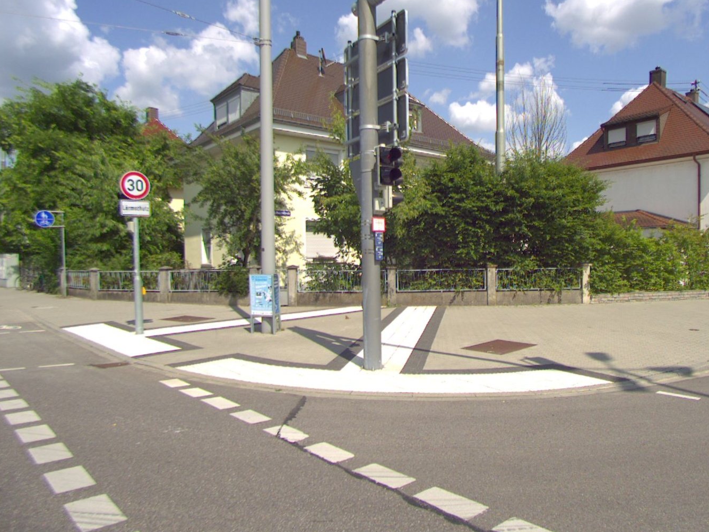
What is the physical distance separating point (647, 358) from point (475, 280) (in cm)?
841

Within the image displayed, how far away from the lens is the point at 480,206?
51.7 feet

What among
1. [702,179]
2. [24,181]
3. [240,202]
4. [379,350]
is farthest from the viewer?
[24,181]

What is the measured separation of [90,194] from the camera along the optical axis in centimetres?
2186

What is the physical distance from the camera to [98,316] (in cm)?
1514

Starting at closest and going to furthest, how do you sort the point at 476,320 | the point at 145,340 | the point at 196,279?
1. the point at 145,340
2. the point at 476,320
3. the point at 196,279

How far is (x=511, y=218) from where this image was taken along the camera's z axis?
15.8 meters

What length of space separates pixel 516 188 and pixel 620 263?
4.87 meters

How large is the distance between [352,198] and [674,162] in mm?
18511

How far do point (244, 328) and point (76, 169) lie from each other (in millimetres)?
13861

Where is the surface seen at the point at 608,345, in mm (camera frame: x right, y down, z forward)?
(4496, 1352, 8924)

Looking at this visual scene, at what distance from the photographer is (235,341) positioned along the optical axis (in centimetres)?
1052

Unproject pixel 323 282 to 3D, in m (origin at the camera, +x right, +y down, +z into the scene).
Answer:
(-0.93, 0.49, 16.77)

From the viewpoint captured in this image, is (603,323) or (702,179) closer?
(603,323)

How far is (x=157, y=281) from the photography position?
18.4m

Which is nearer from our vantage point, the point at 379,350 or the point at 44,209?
the point at 379,350

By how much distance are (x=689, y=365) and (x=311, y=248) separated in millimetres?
15362

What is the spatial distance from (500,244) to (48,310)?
13.9 m

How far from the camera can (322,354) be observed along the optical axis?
348 inches

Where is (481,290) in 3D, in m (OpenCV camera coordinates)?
(3.99, 0.72, 16.15)

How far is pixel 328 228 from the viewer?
16.3 metres

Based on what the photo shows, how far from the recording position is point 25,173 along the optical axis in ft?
82.7

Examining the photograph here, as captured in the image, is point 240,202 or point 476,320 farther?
point 240,202
